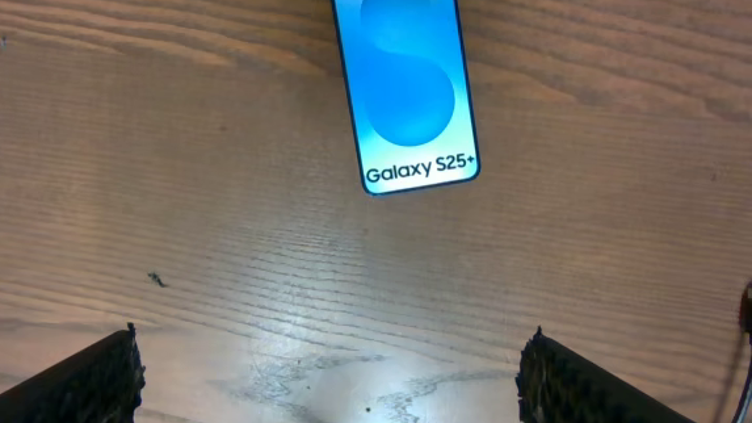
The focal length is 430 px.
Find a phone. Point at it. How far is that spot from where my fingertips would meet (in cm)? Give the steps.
Where the fingertips would meet: pixel (331, 360), depth ≈ 9.5 cm
Phone: pixel (398, 19), depth ≈ 25.8 cm
Forward = object depth − fingertip depth = 25.8 − 9.5 = 16.3 cm
Right of the fingertips ≈ 3.9 cm
Down from the fingertips ≈ -14.9 cm
Total distance = √(forward² + right² + down²) = √(16.3² + 3.9² + (-14.9)²) = 22.4 cm
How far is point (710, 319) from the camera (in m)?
0.278
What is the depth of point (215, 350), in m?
0.293
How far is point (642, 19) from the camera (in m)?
0.261
